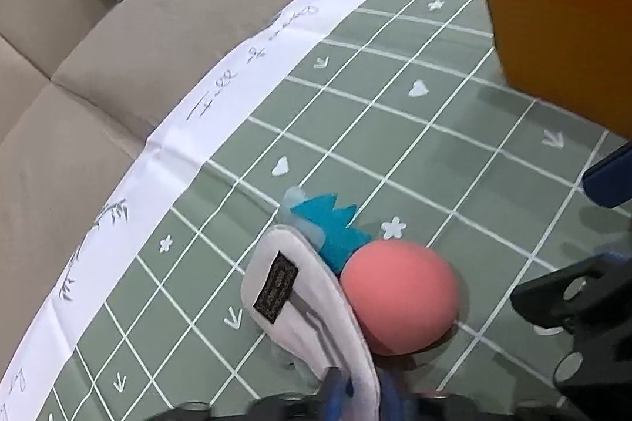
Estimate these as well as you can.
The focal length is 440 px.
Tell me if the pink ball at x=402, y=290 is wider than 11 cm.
No.

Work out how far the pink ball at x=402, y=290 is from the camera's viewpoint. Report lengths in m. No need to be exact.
0.17 m.

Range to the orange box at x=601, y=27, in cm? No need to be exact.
16 cm.

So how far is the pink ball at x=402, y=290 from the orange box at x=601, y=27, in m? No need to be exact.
0.15 m.

